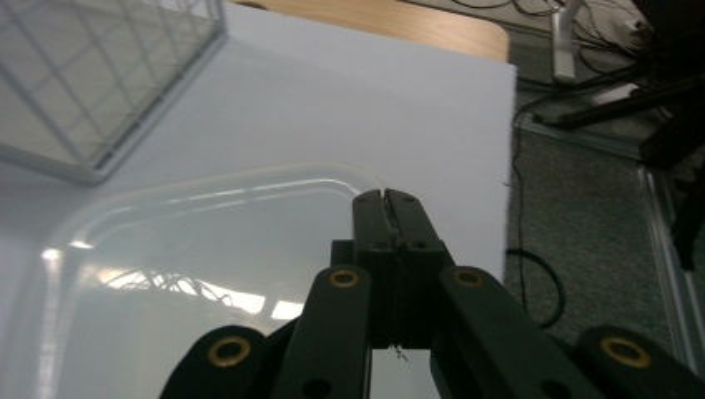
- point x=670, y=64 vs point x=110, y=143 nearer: point x=110, y=143
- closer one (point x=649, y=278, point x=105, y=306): point x=105, y=306
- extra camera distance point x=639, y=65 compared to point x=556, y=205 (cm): 26.8
